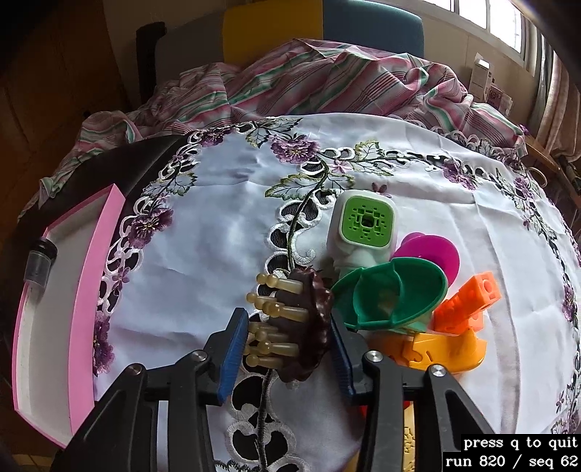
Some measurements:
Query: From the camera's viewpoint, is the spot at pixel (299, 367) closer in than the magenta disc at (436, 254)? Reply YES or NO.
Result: YES.
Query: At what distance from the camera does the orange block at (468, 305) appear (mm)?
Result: 100 mm.
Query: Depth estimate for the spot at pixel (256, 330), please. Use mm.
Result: 111 mm.
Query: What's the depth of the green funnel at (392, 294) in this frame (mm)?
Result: 108 mm.
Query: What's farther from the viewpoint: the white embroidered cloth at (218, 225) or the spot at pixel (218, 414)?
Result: The white embroidered cloth at (218, 225).
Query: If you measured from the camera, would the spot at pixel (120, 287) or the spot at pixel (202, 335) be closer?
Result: The spot at pixel (202, 335).
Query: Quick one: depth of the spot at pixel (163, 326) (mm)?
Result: 146 mm.
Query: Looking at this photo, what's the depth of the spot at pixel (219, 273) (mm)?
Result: 172 mm.
